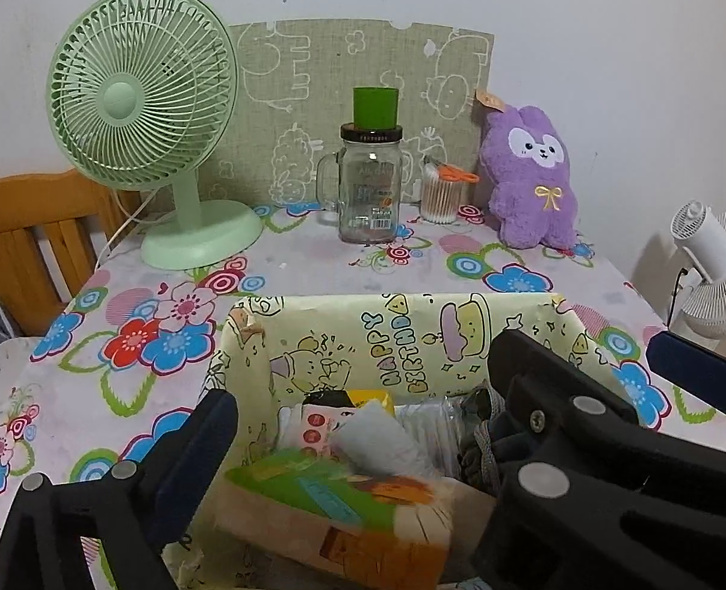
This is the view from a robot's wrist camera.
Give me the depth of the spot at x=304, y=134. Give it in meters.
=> 0.505 meters
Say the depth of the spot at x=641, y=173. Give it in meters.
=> 0.545 meters
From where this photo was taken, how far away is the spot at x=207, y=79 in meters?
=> 0.273 meters
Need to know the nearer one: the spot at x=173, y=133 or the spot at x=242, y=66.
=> the spot at x=173, y=133
